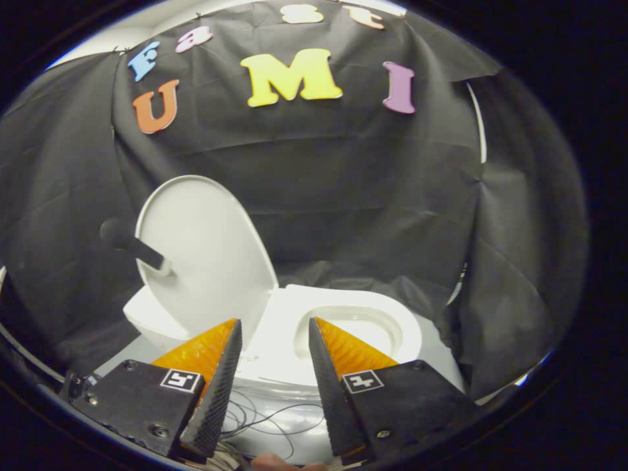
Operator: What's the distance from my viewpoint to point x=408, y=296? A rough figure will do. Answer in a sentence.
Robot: Measured from the camera, point x=408, y=296 is 114 cm away.
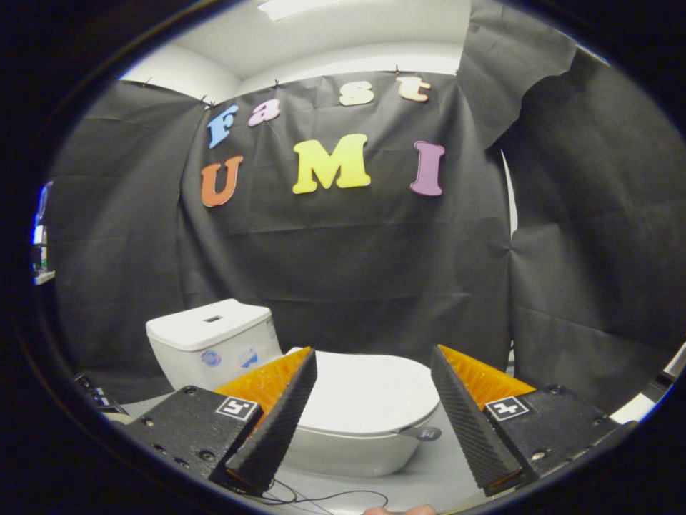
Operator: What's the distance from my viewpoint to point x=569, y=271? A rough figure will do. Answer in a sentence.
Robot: Measured from the camera, point x=569, y=271 is 44 cm away.
